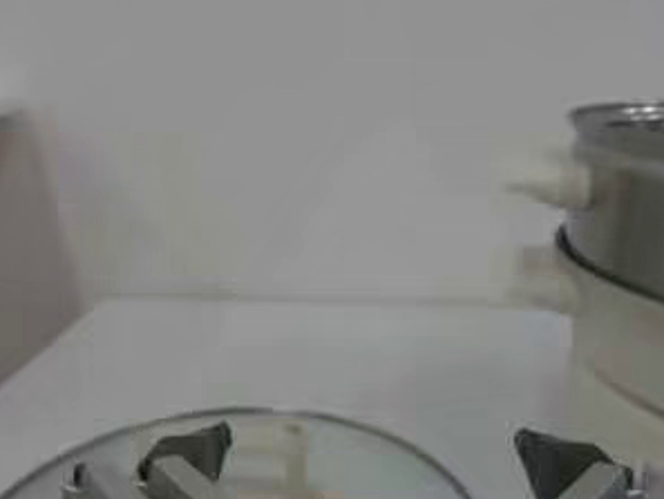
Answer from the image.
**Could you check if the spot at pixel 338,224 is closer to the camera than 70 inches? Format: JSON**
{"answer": true}

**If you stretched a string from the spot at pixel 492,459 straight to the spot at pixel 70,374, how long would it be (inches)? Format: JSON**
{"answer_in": 13.8}

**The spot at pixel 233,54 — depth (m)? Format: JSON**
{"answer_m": 0.713}

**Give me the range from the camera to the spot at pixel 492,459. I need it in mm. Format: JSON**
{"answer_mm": 476}

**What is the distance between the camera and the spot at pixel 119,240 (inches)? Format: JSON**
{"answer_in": 30.7}

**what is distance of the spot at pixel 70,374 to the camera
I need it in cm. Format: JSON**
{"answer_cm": 61.1}

